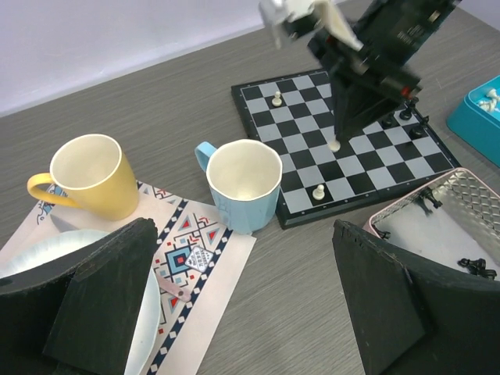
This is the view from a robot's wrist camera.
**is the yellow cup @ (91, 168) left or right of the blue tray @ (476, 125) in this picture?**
left

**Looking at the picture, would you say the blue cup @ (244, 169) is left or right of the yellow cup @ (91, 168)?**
right

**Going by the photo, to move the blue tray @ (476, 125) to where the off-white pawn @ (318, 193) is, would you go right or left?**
left

